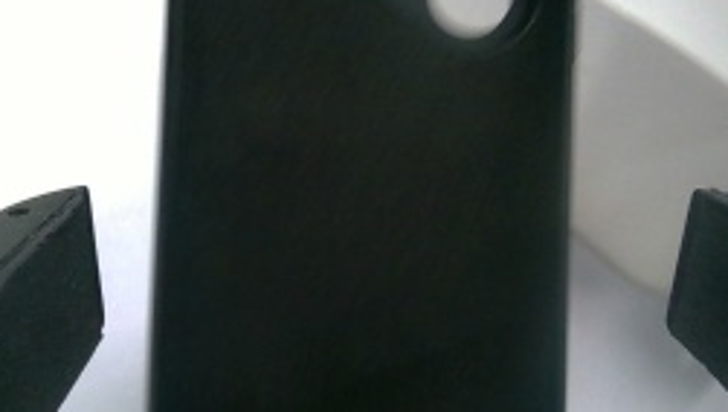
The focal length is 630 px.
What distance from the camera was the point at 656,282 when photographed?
0.895 ft

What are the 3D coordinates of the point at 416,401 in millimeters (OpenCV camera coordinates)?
(9, 36, 117)

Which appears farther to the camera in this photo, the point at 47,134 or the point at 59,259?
the point at 47,134

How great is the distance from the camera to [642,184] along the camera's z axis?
0.845ft

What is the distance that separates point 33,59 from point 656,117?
25.5 cm

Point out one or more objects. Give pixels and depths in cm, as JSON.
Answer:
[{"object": "case", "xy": [358, 265], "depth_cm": 11.4}]

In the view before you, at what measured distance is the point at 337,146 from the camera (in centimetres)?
11.3

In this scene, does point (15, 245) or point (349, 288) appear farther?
point (349, 288)

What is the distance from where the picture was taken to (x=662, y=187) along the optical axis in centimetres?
25.3

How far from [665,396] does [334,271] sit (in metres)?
0.186

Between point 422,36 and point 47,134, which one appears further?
point 47,134

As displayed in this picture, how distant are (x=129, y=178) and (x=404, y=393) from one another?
0.517 feet

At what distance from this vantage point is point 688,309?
0.099 metres

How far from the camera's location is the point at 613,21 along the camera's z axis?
244 mm

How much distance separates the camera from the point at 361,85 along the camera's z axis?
0.114 metres

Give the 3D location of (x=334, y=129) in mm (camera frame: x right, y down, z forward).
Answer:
(-5, -14, 113)

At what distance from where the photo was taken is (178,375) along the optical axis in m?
0.107
